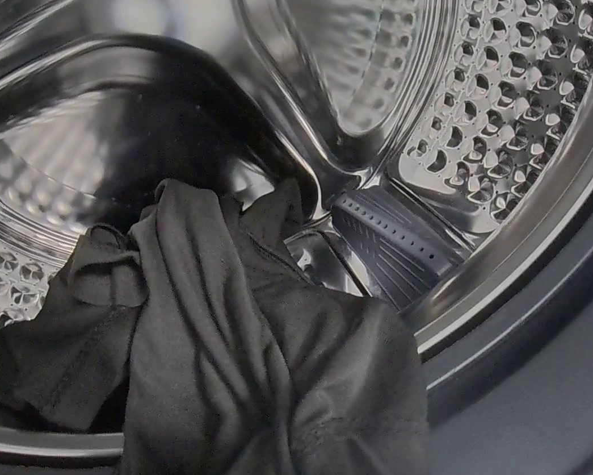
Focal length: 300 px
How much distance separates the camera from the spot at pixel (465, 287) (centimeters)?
around 11.9 cm
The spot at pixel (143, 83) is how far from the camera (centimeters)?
around 20.1 cm
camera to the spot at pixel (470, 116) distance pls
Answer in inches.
around 9.6 in
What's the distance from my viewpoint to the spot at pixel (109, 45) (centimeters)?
around 17.0 cm
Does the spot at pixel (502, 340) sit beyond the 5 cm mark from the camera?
yes
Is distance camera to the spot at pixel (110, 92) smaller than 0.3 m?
yes
